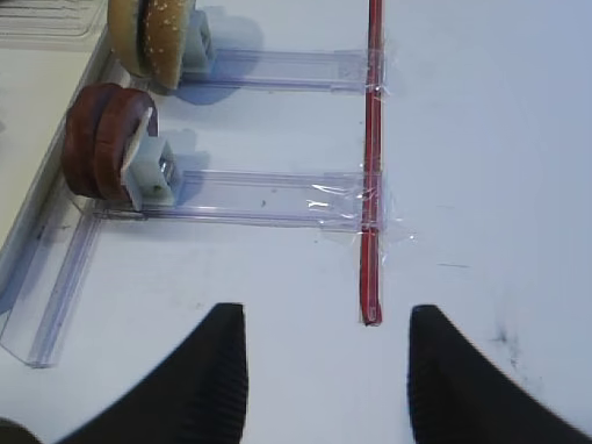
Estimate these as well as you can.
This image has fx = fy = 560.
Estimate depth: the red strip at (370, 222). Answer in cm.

33.4

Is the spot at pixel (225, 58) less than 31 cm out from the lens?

no

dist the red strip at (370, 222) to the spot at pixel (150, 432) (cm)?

26.8

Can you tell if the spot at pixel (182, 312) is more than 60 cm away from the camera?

no

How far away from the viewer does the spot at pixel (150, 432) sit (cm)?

7.6

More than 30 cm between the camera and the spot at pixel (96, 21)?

yes

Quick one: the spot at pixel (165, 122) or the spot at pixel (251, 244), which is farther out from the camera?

spot at pixel (165, 122)

